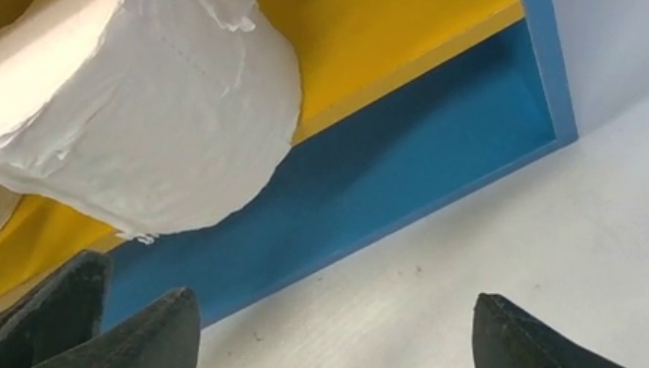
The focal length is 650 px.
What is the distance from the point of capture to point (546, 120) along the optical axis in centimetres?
36.5

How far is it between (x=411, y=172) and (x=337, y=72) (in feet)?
0.436

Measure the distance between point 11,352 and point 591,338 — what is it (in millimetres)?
266

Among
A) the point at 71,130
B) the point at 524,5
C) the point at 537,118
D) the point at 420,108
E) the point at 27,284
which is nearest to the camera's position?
the point at 71,130

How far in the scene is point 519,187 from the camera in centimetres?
37.0

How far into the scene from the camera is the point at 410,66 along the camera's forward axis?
26.3 centimetres

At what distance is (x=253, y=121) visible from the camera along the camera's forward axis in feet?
0.806

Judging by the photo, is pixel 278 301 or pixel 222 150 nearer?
pixel 222 150

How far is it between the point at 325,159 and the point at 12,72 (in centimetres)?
24.4

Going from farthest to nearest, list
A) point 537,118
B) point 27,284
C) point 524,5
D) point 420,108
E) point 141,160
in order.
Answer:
point 420,108, point 537,118, point 27,284, point 524,5, point 141,160

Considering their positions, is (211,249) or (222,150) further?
(211,249)

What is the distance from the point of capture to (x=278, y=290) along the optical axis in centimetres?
41.1

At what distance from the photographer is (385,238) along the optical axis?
394 millimetres

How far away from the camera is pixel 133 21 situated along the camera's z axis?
0.629 feet

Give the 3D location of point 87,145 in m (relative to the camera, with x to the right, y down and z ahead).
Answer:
(-0.073, -0.012, 0.204)

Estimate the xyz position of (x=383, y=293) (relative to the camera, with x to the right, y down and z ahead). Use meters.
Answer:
(0.035, 0.065, 0.381)

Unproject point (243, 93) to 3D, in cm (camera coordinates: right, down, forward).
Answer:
(-2.9, -3.2, 23.8)

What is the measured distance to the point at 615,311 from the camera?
0.324 meters

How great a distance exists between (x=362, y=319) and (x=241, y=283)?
0.275 ft

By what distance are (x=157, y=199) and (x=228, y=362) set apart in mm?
198

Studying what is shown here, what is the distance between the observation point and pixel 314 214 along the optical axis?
0.409 m

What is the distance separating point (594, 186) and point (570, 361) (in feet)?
0.919
